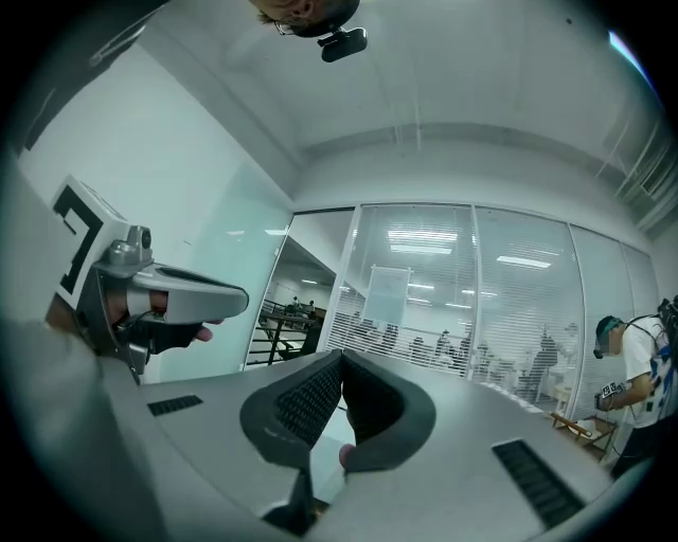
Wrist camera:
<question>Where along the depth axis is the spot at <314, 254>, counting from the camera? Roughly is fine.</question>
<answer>2412 mm</answer>
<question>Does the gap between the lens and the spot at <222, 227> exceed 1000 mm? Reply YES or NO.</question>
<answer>YES</answer>
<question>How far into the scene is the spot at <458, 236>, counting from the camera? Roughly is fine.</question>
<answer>1055 mm</answer>
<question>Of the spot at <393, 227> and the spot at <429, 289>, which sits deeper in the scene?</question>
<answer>The spot at <393, 227></answer>
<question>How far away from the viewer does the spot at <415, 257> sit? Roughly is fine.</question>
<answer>1172 mm</answer>
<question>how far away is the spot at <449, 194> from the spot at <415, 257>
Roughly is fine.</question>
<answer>680 mm</answer>
